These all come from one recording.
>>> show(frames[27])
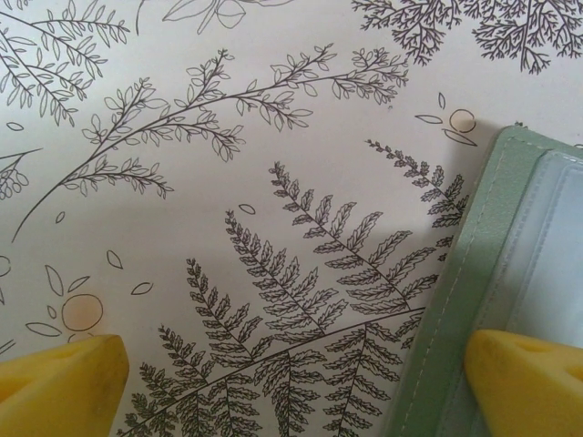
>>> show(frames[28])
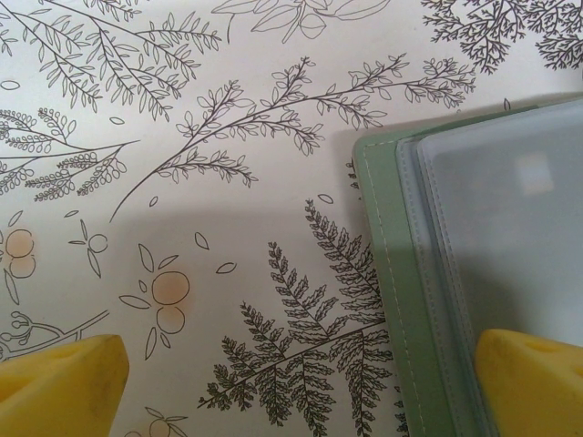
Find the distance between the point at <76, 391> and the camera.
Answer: 7.5 cm
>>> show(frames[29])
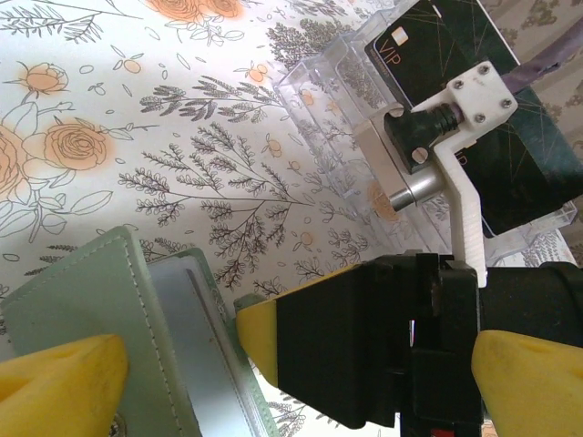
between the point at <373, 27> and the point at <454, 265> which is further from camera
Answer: The point at <373, 27>
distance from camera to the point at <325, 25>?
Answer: 34.8 cm
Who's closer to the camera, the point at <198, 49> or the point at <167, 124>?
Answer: The point at <167, 124>
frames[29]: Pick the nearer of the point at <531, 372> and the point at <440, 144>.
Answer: The point at <531, 372>
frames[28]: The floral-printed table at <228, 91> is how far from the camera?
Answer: 12.4 cm
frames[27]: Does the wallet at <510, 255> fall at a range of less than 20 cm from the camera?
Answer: Yes
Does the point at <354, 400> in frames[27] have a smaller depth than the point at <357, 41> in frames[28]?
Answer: Yes
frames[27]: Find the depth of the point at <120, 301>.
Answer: 10.4 cm
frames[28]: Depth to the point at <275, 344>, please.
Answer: 10.9 cm
